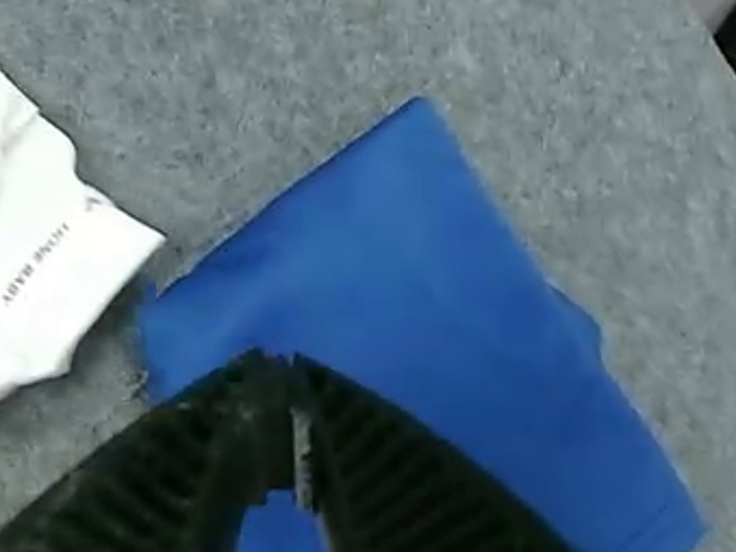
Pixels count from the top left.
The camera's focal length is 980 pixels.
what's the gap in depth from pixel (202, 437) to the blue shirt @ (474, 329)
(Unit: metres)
Depth difference is 0.216 m.
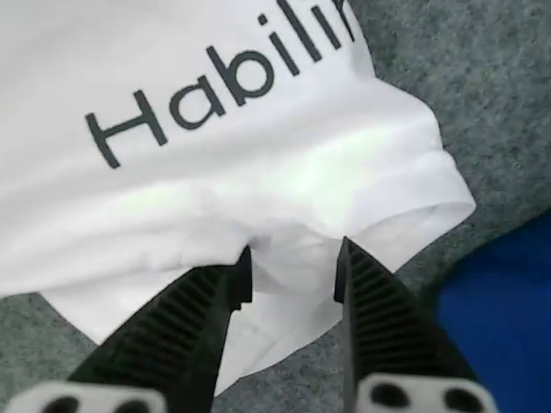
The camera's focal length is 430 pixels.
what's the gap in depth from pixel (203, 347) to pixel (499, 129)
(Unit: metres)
Depth difference is 0.054 m.
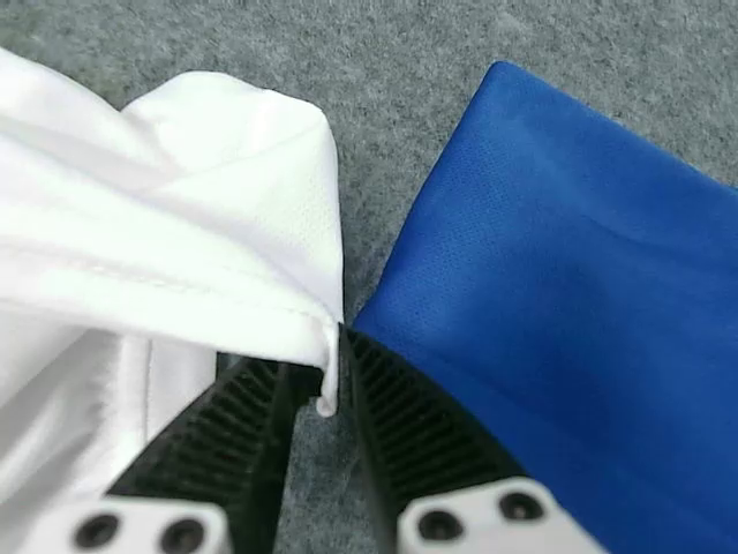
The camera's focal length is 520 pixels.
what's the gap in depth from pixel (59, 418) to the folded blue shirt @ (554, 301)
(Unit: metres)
Depth difference is 0.031 m.
